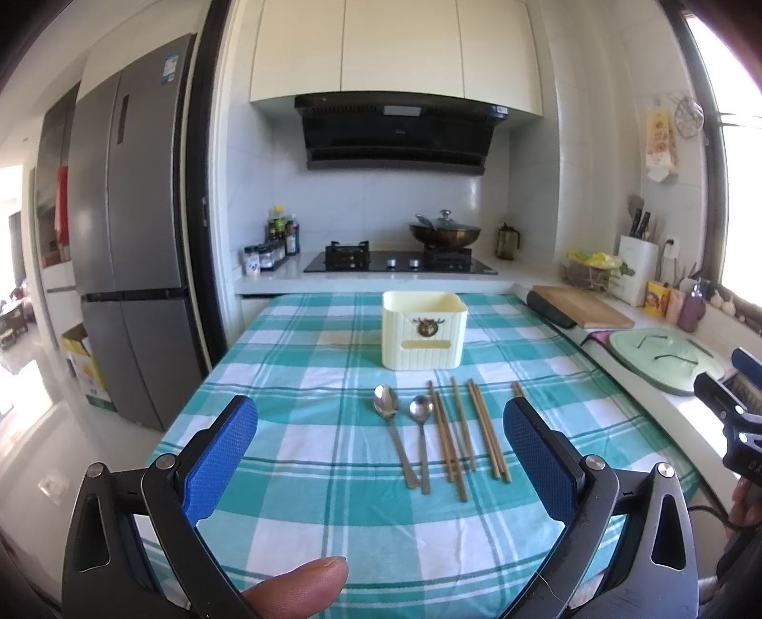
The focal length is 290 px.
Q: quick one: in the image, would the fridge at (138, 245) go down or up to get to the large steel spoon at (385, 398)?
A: down
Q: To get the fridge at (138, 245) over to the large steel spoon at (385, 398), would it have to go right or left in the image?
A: right
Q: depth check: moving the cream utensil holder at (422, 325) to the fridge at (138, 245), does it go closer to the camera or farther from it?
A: farther
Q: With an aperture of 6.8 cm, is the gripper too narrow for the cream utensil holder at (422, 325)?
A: Yes.
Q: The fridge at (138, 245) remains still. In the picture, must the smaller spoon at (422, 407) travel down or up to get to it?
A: up
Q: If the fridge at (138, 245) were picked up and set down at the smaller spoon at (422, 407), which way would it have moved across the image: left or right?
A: right
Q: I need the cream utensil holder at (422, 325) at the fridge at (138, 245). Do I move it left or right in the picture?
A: left
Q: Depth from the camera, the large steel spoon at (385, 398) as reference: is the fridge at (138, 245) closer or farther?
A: farther
